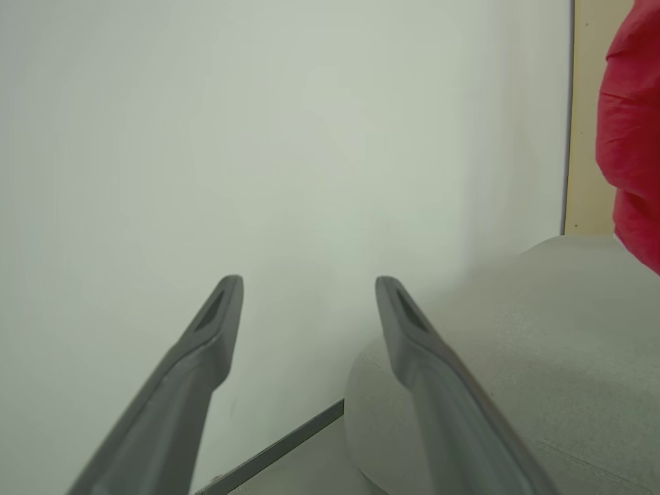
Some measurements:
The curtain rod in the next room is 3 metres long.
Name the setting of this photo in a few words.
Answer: Indoors, beside a plain white wall
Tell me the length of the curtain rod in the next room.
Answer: The curtain rod in the next room is 3 metres long.
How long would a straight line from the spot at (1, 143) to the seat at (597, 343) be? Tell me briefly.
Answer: Just about 92.8 cm.
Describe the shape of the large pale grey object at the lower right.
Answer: Rounded and bulky, with curved edges
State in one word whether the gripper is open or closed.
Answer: Open
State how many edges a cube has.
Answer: A cube has 12 edges.
